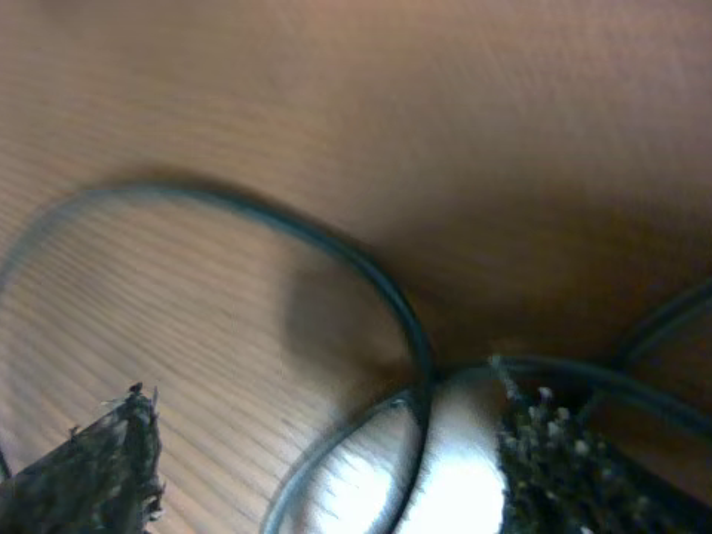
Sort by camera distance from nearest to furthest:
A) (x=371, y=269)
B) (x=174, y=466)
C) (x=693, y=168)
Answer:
(x=693, y=168)
(x=371, y=269)
(x=174, y=466)

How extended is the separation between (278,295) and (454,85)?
67 mm

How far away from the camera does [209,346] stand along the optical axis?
139mm

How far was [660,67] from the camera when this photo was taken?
0.299 feet

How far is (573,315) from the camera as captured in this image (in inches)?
3.84

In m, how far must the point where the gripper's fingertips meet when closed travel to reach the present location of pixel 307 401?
0.030

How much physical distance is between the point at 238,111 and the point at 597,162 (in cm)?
9.2

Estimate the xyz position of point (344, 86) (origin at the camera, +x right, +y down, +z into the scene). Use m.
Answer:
(-0.003, -0.045, 0.119)

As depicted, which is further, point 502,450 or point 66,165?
point 66,165

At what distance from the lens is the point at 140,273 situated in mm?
152

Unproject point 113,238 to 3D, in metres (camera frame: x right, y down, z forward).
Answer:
(-0.083, -0.010, 0.158)

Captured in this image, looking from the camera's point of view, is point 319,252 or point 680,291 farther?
point 319,252

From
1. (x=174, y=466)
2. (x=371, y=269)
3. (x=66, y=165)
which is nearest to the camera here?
(x=371, y=269)

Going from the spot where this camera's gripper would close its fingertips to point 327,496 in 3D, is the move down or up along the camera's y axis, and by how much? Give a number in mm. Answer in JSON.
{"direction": "down", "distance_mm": 24}

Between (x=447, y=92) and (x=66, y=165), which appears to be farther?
(x=66, y=165)

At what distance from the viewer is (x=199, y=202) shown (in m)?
0.141

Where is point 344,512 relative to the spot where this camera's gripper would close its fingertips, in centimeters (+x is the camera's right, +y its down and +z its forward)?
(0.4, 2.7, 2.5)

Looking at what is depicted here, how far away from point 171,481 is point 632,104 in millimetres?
156

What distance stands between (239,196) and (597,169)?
8.8 centimetres

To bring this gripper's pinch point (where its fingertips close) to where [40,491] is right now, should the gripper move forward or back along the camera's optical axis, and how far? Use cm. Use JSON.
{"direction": "back", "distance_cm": 3.1}

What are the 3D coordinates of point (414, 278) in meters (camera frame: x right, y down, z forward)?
(0.013, 0.003, 0.112)

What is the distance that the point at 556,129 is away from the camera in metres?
0.099

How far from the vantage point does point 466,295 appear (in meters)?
0.107

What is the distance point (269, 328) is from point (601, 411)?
79 mm

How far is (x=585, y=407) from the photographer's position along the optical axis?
0.317 feet

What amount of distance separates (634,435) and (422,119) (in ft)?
0.252

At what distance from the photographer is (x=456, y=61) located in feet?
0.352
